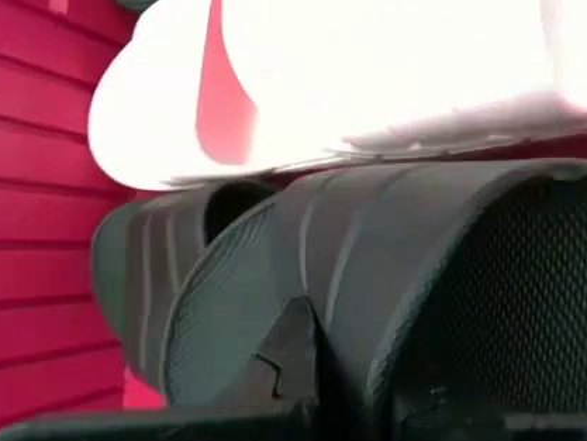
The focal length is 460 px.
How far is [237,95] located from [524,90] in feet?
0.387

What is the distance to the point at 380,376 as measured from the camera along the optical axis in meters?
0.069

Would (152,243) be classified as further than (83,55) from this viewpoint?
No

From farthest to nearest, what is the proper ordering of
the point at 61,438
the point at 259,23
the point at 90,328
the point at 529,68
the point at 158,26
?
the point at 90,328 → the point at 158,26 → the point at 259,23 → the point at 529,68 → the point at 61,438

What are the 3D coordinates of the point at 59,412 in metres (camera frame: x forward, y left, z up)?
(0.252, 0.133, -0.109)

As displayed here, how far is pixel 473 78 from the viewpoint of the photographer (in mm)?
112

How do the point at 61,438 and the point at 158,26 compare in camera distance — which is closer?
the point at 61,438

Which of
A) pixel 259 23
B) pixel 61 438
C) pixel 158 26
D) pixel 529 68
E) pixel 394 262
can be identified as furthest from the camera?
pixel 158 26

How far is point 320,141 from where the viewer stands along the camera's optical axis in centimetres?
16.5

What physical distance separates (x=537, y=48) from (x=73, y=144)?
24.8cm

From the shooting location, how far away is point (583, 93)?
10.6 centimetres

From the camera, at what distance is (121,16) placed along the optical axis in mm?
292

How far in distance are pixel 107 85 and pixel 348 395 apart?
9.22 inches

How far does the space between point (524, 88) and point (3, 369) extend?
0.262 metres

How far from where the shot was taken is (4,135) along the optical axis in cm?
23.8

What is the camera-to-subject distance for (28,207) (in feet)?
0.806

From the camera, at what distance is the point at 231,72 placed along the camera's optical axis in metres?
0.192

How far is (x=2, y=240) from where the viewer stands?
9.20 inches

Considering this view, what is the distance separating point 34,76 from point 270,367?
0.824 ft

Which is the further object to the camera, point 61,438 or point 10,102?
point 10,102

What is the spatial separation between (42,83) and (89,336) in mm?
147

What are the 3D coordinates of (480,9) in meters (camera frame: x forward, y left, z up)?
(0.108, -0.044, 0.049)

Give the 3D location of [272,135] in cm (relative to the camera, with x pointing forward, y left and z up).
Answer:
(18.7, 0.9, 3.4)
